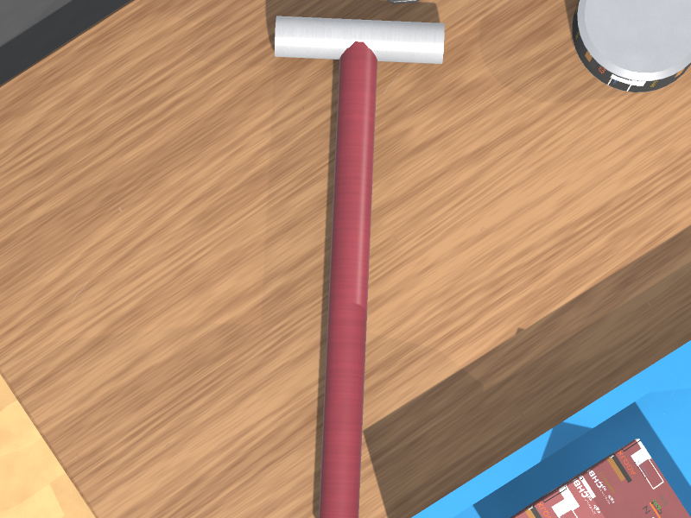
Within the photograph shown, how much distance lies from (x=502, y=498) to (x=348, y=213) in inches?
8.08

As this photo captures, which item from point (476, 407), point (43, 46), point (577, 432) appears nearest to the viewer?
point (577, 432)

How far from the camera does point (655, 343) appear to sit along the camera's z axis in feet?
3.737

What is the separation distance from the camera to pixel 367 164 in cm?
113.7

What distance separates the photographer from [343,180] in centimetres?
113.3

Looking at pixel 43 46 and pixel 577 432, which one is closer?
pixel 577 432

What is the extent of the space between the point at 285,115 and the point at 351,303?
0.457 feet

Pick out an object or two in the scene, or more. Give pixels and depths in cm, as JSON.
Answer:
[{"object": "hammer", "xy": [351, 221], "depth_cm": 112.7}]

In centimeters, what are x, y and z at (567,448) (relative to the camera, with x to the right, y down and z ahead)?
(14.1, 12.0, 112.3)

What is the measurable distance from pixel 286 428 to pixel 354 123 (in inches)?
7.91

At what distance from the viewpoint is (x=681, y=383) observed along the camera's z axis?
113.1cm

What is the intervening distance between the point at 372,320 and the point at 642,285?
17.6 cm

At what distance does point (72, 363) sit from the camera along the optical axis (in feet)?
3.720

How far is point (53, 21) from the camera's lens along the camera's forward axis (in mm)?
1229

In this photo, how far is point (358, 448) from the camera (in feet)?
3.625

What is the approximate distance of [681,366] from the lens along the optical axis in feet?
3.480

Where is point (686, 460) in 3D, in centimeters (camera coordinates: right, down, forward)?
(21.6, 12.8, 112.2)
